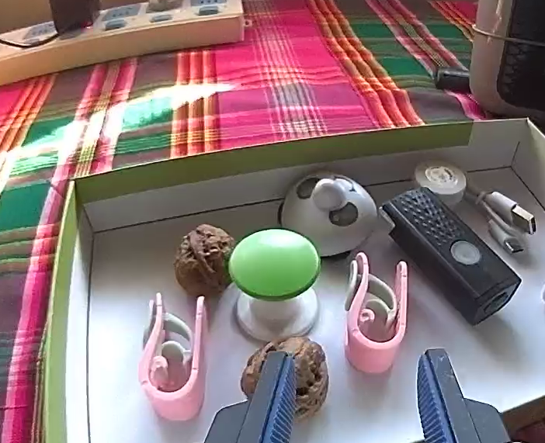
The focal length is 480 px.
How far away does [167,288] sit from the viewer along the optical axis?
205mm

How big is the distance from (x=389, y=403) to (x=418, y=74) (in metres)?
0.268

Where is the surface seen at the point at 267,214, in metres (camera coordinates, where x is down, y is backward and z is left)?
(-0.003, -0.234, 0.003)

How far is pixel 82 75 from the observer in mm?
369

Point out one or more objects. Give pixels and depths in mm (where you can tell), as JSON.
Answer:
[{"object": "white round gadget", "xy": [330, 202], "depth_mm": 207}, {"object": "green-topped knob", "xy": [273, 264], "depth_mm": 173}, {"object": "small disc", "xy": [439, 179], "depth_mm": 221}, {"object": "power strip", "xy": [114, 38], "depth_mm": 370}, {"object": "black remote", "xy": [448, 253], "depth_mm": 184}, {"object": "USB cable", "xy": [511, 212]}]

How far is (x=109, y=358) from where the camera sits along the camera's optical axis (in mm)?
180

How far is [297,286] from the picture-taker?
0.544ft

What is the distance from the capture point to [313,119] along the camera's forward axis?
0.298 meters

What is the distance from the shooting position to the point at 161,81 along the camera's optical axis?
0.345 m

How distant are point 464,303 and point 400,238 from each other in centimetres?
4.2

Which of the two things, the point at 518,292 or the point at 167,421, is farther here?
the point at 518,292

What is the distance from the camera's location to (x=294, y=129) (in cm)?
28.8

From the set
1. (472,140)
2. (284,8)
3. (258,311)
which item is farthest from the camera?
(284,8)

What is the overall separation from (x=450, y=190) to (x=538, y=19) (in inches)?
5.34

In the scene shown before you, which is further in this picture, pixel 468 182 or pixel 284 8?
pixel 284 8

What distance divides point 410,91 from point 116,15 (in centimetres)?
27.4

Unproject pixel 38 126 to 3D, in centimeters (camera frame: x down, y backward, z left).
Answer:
(-6.9, -31.4, 17.2)

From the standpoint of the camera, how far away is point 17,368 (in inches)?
7.07
